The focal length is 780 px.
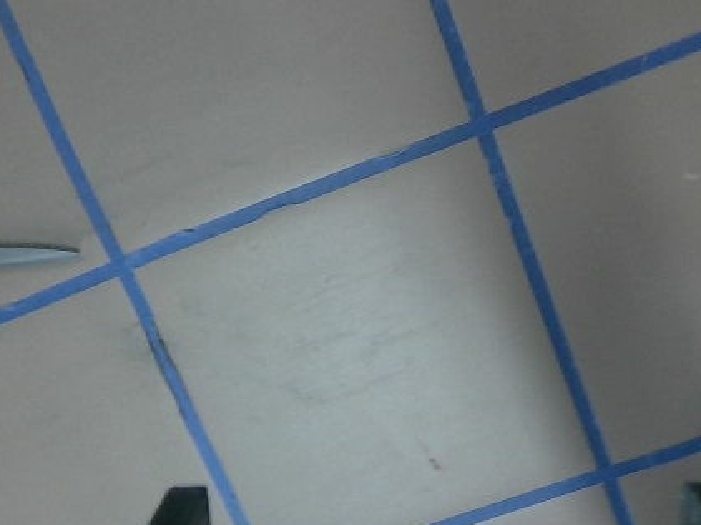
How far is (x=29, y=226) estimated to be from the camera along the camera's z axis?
1.574ft

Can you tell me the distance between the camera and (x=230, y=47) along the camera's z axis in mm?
451

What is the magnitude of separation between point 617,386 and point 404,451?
5.50 inches

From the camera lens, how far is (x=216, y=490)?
506 mm

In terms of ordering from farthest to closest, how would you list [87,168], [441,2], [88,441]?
[88,441] > [87,168] > [441,2]

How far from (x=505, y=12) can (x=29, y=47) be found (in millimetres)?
274

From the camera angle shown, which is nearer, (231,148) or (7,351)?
(231,148)

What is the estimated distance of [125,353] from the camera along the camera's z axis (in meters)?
0.491

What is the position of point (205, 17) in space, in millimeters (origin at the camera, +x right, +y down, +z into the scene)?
(-82, -139, 449)

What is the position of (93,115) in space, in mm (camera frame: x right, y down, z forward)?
(-150, -86, 464)

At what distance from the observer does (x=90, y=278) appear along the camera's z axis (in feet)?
1.586

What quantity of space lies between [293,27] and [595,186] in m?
0.198

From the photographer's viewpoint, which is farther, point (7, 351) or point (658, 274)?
point (7, 351)

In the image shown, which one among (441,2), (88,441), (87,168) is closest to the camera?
(441,2)

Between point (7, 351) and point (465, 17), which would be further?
point (7, 351)

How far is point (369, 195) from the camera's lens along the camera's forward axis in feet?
1.516

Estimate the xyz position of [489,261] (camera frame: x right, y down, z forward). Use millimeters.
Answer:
(84, 0, 465)

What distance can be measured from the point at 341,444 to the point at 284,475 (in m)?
0.043

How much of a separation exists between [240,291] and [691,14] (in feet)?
1.009

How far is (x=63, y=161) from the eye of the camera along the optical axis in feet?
1.543

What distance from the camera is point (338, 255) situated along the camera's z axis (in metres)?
0.471

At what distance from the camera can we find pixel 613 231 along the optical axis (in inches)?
17.98

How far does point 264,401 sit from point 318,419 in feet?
0.116
